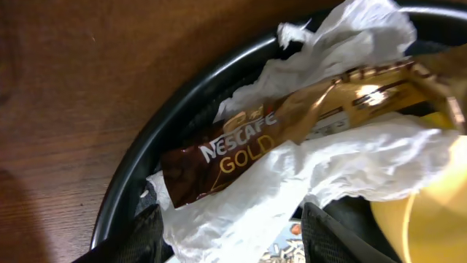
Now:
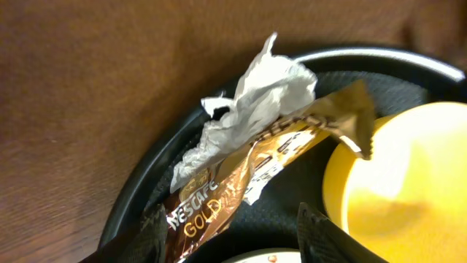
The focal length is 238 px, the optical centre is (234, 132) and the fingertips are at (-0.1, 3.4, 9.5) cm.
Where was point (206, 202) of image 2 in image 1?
[257, 136]
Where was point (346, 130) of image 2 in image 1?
[457, 92]
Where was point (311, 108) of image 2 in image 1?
[417, 58]
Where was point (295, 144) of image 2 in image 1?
[374, 101]
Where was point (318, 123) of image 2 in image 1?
[426, 74]
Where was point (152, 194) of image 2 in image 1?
[186, 128]
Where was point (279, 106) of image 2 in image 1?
[370, 48]
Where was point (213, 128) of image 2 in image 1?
[277, 66]
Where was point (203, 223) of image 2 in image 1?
[246, 161]
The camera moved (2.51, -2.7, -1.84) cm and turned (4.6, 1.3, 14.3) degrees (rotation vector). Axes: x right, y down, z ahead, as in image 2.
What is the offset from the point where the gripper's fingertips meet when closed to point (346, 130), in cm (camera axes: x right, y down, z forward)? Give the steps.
In image 1: (457, 92)
Lens distortion: small
Corrected for the turn = (457, 92) rotated by (-4.6, -1.3, -14.3) degrees = (429, 61)
Shift in x = 429 - 346 = 83 px
Pixels from centre = 429 - 234 = 195 px
Depth = (focal length × move right - pixels from centre × move ahead) / shift = (238 × 2.51 - 195 × (-1.84)) / 83 = (597.38 - (-358.8)) / 83 = 956.18 / 83 = 11.5 cm
Right of the camera = (x - centre x) × depth / focal length = (346 - 234) × 11.5 / 238 = 5.4 cm
Down from the camera = (y - centre y) × depth / focal length = (130 - 132) × 11.5 / 238 = -0.1 cm
Offset = (right, down, depth) - fingertips = (5.4, -0.1, 11.5) - (-0.1, 3.4, 9.5) = (5.5, -3.5, 2.0) cm
Between the fingers? no
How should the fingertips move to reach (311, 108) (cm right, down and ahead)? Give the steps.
In image 1: (417, 58)
Lens distortion: small
Corrected for the turn = (417, 58) rotated by (-4.6, -1.3, -14.3) degrees = (383, 39)
Shift in x = 383 - 311 = 72 px
Pixels from centre = 383 - 234 = 149 px
Depth = (focal length × move right - pixels from centre × move ahead) / shift = (238 × 2.51 - 149 × (-1.84)) / 72 = (597.38 - (-274.16)) / 72 = 871.54 / 72 = 12.1 cm
Right of the camera = (x - centre x) × depth / focal length = (311 - 234) × 12.1 / 238 = 3.9 cm
Down from the camera = (y - centre y) × depth / focal length = (108 - 132) × 12.1 / 238 = -1.2 cm
Offset = (right, down, depth) - fingertips = (3.9, -1.2, 12.1) - (-0.1, 3.4, 9.5) = (4.0, -4.6, 2.6) cm
Between the fingers? no
